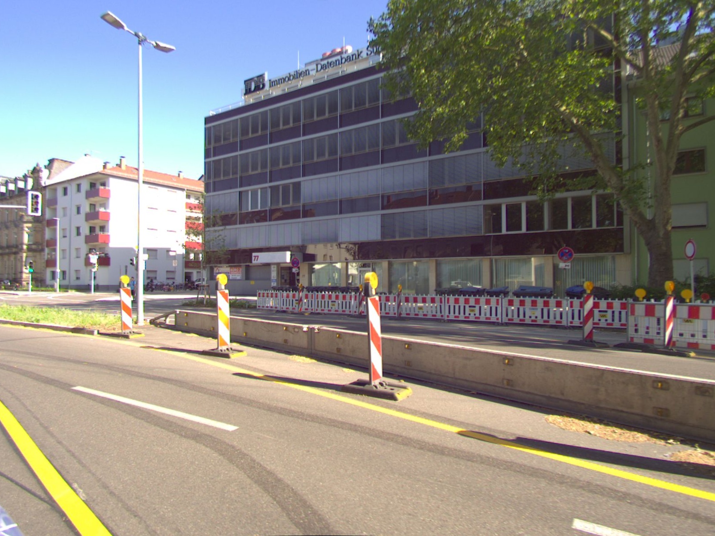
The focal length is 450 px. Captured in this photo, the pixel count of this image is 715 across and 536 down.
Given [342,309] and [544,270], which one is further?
[544,270]

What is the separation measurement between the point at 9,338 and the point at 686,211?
95.9ft

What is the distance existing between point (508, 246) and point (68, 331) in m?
23.8

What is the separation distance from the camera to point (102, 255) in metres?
52.4

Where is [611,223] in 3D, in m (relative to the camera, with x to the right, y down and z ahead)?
(16.73, -2.88, 30.78)

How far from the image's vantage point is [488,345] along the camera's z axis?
33.6 feet

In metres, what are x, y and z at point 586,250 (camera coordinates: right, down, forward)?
(12.75, -0.93, 25.87)

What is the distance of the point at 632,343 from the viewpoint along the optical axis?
11671 millimetres

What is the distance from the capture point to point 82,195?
54.5 metres

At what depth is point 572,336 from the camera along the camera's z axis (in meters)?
13.6

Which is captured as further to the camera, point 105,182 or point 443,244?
point 105,182

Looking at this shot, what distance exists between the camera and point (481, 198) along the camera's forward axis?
28.7 meters

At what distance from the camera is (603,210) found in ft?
102

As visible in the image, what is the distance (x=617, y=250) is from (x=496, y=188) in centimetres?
740

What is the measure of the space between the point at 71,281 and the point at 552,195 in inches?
2253

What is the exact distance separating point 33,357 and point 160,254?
181 ft

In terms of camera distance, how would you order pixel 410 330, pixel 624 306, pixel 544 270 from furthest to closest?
pixel 544 270 → pixel 624 306 → pixel 410 330

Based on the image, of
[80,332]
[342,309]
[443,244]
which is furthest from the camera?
[443,244]

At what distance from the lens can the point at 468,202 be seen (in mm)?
29083

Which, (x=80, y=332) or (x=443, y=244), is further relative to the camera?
(x=443, y=244)

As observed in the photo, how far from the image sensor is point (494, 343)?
10.6 meters

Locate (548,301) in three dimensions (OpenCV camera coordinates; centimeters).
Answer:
(683, 117, 1650)

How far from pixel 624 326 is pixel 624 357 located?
8.14 meters
